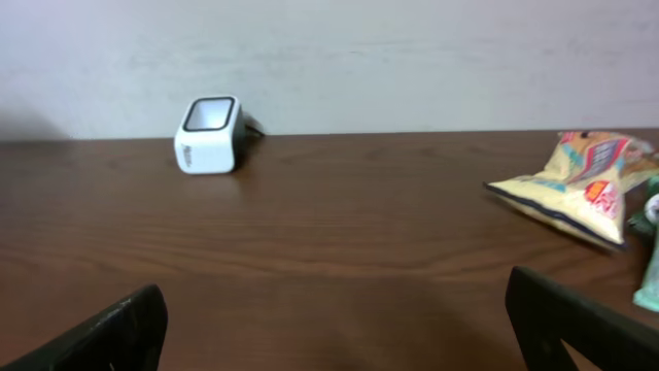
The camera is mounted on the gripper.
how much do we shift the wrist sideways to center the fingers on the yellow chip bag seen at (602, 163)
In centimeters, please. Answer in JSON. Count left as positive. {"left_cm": -29.8}
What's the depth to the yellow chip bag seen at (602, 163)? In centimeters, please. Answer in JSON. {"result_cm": 35.9}
